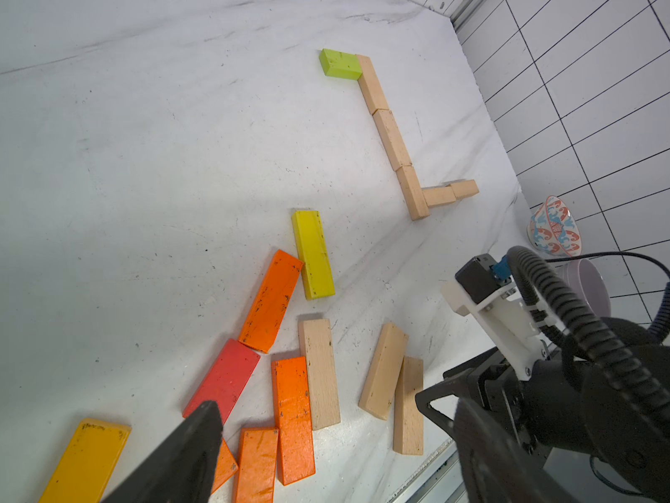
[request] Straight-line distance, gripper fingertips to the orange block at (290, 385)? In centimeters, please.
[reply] 16.5
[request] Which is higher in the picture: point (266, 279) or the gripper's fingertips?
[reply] point (266, 279)
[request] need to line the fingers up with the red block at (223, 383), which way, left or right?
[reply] left
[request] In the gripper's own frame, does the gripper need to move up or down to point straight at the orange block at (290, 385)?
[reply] down
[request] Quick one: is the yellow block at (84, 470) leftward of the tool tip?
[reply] yes
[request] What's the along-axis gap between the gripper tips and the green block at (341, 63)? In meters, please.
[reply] 0.410
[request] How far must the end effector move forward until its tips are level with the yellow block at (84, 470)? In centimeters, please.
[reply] 3.5
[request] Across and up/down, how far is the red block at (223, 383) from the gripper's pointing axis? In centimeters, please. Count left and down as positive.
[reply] [8.4, 9.7]
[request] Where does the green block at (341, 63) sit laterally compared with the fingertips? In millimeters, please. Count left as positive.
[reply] -14
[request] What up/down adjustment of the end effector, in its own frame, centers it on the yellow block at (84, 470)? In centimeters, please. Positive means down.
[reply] 9.9
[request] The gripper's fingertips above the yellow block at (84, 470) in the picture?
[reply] yes
